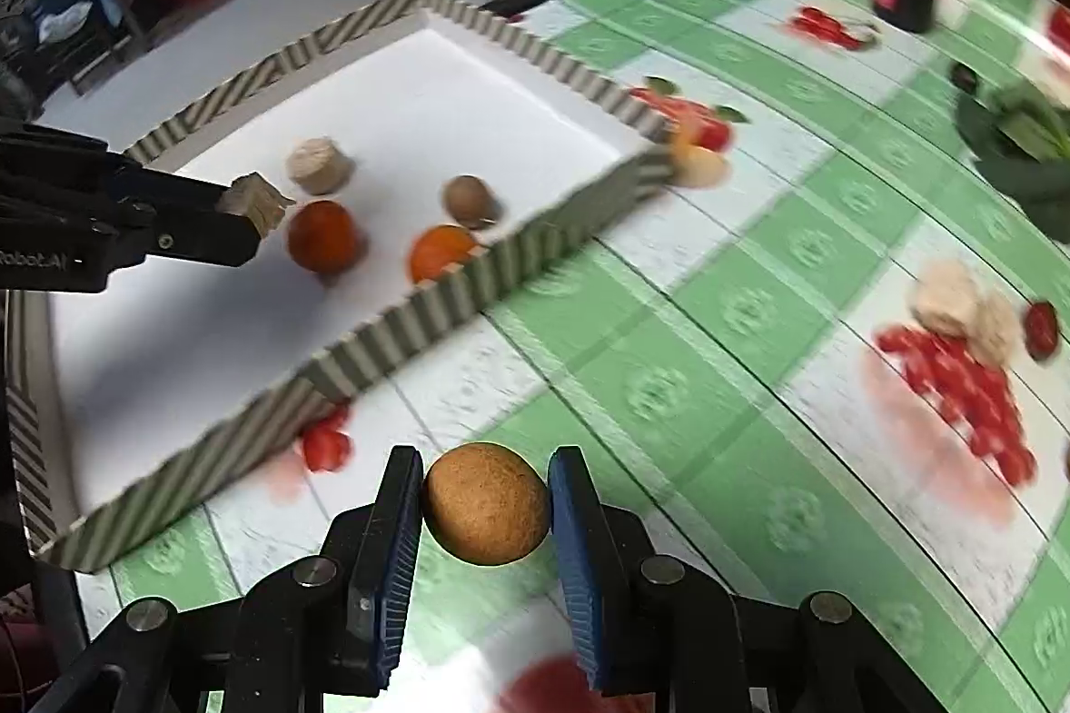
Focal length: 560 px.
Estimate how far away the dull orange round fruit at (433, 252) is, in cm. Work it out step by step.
Real span ≈ 2.7 cm
Opposite edges: (407, 267), (468, 233)
Apparent span = √((468 − 407)² + (267 − 233)²) = 70 px
Depth = focal length × real span / apparent span = 560 × 2.7 / 70 = 21.6 cm
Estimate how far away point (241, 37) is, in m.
2.431
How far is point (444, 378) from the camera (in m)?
0.215
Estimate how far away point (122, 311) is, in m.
0.270
